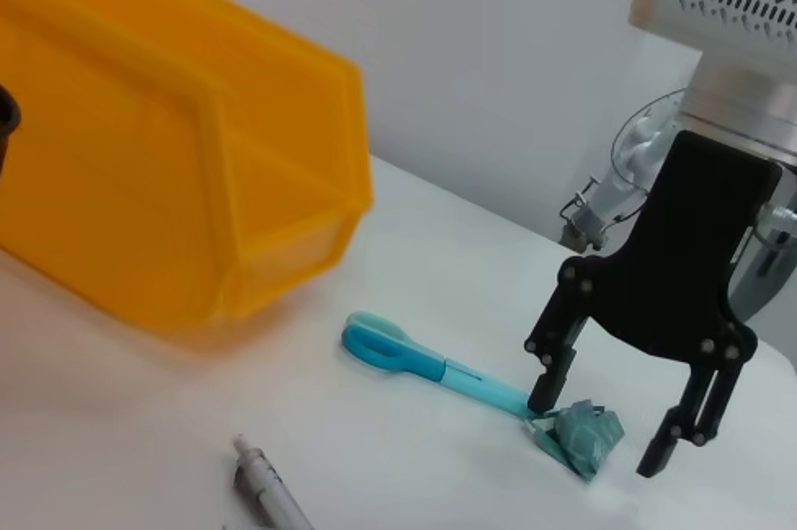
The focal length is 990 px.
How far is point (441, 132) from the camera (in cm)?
82.1
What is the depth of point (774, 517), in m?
0.505
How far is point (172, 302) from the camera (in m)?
0.407
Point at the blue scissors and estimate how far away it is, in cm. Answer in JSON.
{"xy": [371, 338], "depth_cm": 48.4}
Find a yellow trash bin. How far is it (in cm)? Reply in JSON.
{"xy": [187, 172], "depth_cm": 38.2}
